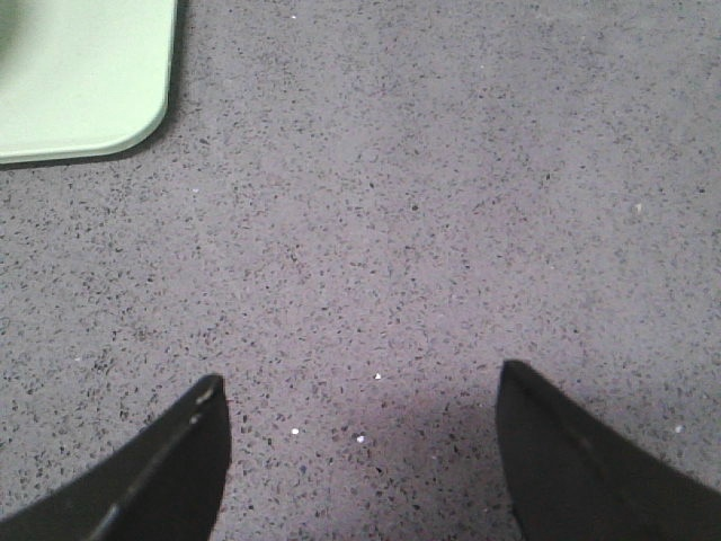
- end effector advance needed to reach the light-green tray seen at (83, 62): 26.6 centimetres
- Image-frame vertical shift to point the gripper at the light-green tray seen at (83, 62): up
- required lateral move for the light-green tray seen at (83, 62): left
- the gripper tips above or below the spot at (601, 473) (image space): above
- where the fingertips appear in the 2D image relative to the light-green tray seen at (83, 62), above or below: below
